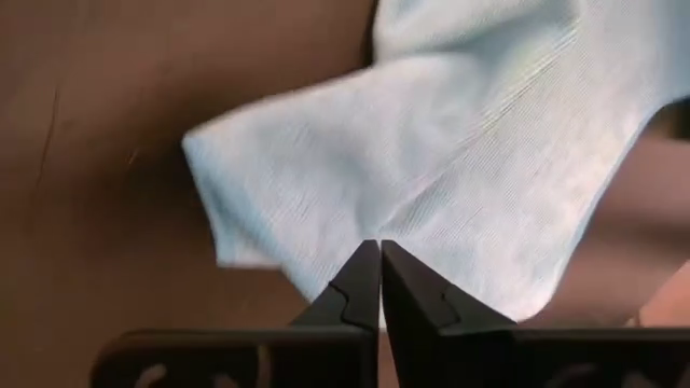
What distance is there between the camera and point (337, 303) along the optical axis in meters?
0.065

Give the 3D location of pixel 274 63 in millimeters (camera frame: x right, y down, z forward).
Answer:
(-29, -53, 137)

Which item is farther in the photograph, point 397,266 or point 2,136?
point 2,136

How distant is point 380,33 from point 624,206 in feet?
0.795

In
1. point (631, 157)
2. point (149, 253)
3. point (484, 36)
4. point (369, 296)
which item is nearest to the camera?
point (369, 296)

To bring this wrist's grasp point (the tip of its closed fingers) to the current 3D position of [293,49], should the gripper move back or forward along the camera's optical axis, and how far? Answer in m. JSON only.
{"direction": "forward", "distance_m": 0.029}

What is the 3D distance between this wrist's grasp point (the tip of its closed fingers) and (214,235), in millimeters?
72

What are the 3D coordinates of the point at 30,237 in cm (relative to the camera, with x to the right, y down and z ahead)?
(-10.6, 1.4, 11.5)

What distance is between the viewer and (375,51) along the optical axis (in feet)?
0.504

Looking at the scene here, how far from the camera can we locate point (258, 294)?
0.155 m

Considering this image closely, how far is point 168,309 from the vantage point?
0.456 feet

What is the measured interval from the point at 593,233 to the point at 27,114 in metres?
0.322

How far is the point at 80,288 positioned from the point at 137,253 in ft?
0.071

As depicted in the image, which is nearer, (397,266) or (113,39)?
(397,266)

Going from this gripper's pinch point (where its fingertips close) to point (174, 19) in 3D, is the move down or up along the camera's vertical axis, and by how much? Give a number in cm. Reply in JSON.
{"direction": "up", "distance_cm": 8.0}

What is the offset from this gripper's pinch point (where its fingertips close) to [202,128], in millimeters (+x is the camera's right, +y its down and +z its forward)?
(-62, -43, 15)

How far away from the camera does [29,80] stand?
107 millimetres

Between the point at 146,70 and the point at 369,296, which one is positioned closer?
the point at 369,296

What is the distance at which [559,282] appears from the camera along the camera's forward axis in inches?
9.79

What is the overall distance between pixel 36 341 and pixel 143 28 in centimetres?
11.5

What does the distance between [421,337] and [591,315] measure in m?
0.287

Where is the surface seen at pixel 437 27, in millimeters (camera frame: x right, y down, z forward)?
(42, -79, 162)

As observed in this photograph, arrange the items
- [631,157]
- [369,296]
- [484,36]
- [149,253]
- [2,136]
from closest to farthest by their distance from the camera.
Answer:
1. [369,296]
2. [2,136]
3. [149,253]
4. [484,36]
5. [631,157]

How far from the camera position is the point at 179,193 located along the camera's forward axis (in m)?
0.133

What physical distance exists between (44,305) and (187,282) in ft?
0.149

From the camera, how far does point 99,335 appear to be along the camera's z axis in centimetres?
13.0

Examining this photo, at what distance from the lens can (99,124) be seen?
11.7cm
